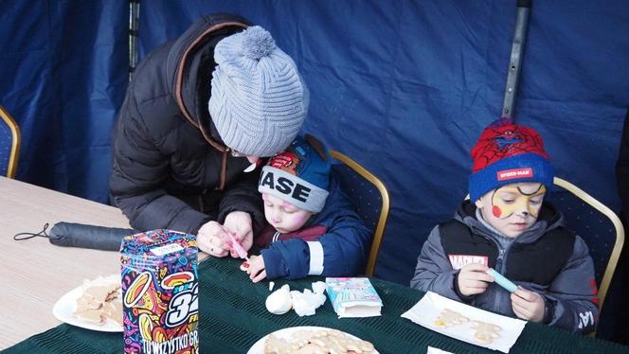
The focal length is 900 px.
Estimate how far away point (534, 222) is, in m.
2.165
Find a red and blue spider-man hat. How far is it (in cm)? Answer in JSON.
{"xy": [508, 158], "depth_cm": 216.0}
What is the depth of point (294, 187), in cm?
210.5
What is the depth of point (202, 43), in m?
2.072
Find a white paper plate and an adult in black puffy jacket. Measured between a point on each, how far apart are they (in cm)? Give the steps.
White paper plate: at (71, 306), depth ~ 179.3 cm
Adult in black puffy jacket: at (205, 132), depth ~ 202.4 cm
Gap across the image ~ 42.9 cm
Depth gap = 202.4 - 179.3 = 23.1 cm
Total distance = sqrt(gap across the image**2 + depth gap**2) = sqrt(42.9**2 + 23.1**2) = 48.7 cm
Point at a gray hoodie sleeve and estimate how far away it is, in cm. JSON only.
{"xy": [575, 292], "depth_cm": 211.5}
